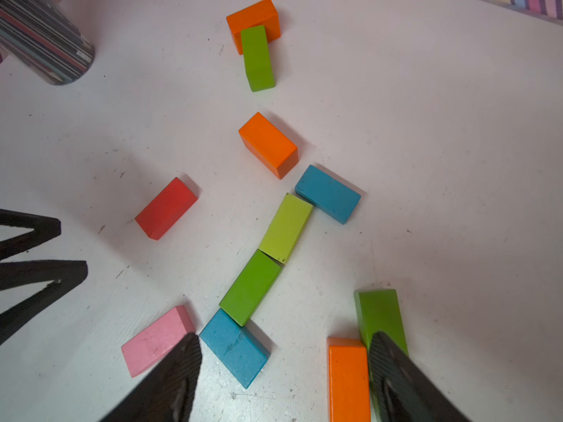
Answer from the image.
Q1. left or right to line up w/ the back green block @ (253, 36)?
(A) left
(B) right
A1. (A) left

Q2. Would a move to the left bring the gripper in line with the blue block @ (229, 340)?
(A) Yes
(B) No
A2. (A) Yes

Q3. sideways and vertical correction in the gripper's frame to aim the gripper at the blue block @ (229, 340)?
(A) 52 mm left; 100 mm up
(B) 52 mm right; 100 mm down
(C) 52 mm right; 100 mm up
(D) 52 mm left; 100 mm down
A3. (D) 52 mm left; 100 mm down

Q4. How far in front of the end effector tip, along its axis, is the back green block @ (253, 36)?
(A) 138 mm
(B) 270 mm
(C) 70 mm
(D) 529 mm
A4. (B) 270 mm

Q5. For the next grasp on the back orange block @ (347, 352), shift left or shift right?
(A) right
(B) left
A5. (A) right

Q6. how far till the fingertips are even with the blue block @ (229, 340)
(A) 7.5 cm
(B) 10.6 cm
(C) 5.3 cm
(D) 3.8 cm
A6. (A) 7.5 cm

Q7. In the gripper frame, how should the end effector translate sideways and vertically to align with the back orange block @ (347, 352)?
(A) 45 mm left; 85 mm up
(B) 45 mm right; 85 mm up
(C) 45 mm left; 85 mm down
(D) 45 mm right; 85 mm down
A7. (D) 45 mm right; 85 mm down

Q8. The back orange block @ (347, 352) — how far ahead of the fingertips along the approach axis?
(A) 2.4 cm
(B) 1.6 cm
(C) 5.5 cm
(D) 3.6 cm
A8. (C) 5.5 cm

